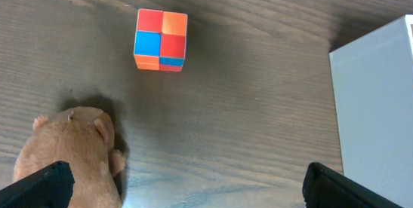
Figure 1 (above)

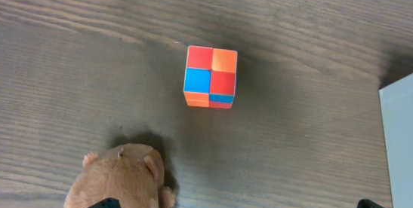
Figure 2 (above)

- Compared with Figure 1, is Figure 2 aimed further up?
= yes
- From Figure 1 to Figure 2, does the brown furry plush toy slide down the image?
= yes
